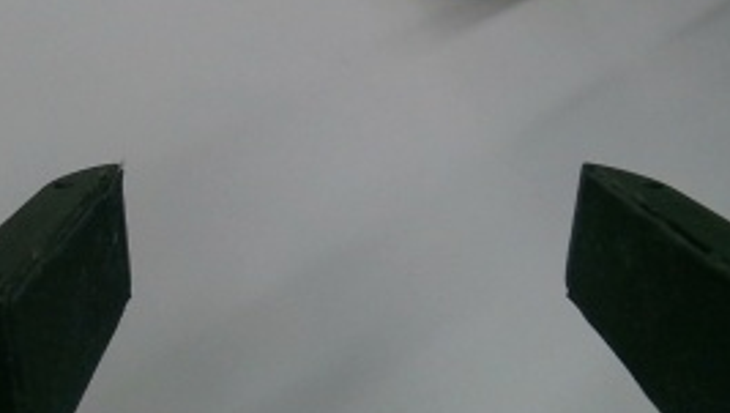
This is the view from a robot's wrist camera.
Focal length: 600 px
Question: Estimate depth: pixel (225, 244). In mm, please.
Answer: 196 millimeters

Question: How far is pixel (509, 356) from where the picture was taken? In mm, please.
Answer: 190 millimeters

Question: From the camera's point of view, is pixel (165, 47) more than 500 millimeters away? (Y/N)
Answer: N

